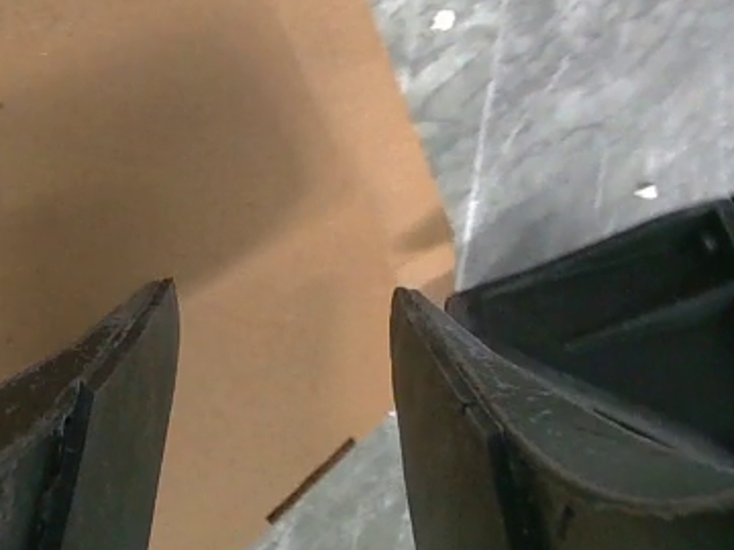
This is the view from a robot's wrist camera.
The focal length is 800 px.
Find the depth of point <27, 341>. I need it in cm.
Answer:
14.7 cm
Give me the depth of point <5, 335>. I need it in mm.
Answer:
144 mm
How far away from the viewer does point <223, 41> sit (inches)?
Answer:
6.0 in
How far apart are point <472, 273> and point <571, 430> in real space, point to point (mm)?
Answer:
221 mm
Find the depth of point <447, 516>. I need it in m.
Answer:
0.109 m
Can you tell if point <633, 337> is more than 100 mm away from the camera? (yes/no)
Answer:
yes
